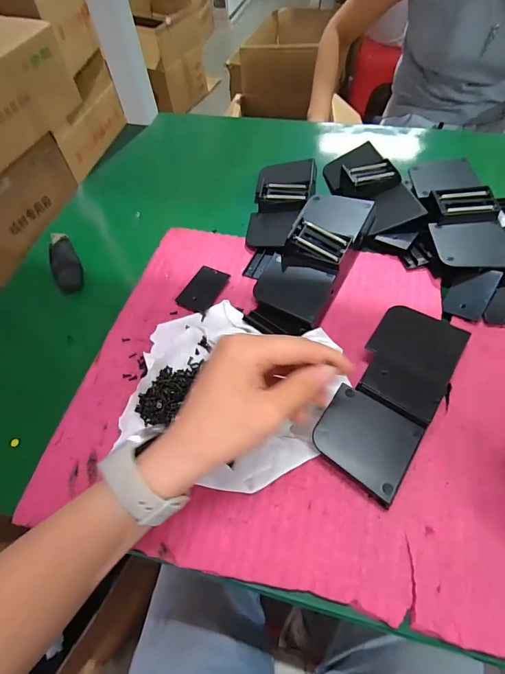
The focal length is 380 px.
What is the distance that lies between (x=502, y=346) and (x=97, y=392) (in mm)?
370

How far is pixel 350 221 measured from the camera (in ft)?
1.330

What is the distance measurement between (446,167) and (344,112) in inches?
30.78

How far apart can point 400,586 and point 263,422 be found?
0.151 meters

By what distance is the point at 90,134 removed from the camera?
169.4 centimetres

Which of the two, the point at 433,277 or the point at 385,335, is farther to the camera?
the point at 433,277

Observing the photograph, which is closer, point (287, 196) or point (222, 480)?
point (222, 480)

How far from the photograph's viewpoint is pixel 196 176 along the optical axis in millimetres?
626

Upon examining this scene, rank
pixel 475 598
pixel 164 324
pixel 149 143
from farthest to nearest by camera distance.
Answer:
pixel 149 143 → pixel 164 324 → pixel 475 598

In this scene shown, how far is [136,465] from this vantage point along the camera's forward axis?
0.234 metres

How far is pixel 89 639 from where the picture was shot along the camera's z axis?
0.693m

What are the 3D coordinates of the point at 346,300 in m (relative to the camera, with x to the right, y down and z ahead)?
(0.094, -0.036, 0.386)

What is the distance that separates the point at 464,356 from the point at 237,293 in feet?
0.731

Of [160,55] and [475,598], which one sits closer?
[475,598]

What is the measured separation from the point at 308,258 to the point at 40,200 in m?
1.426

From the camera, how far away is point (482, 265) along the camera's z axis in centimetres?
37.0

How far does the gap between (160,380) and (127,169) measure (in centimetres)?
38.8

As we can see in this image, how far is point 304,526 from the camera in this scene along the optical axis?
0.283 meters

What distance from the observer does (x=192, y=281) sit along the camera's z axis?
40.7cm

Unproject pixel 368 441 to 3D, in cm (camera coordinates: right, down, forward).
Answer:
(8.8, 7.9, 29.0)

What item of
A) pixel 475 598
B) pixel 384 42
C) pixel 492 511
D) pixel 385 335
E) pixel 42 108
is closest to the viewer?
pixel 475 598

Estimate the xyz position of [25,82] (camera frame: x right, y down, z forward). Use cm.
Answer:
(-67.1, -75.4, 113.7)

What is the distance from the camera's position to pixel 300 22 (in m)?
1.596
